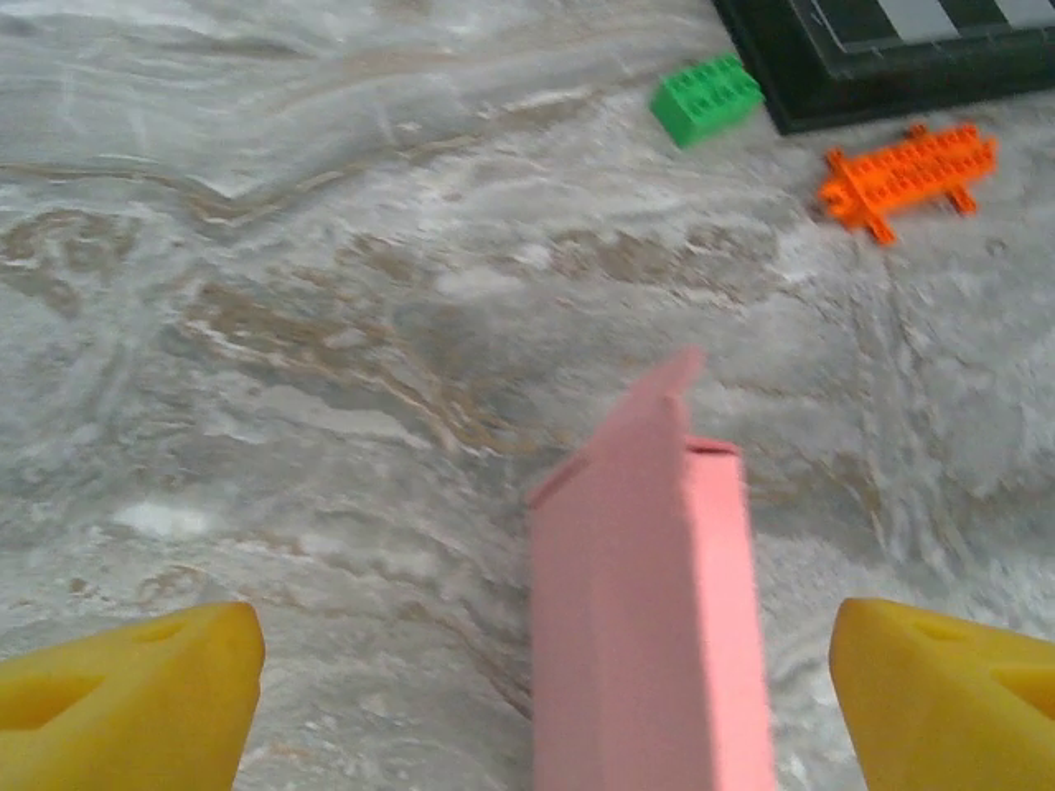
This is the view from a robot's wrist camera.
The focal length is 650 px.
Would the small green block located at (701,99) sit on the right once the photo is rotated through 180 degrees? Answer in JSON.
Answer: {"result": "no"}
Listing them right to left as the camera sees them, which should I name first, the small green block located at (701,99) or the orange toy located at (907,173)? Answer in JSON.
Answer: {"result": "the orange toy"}
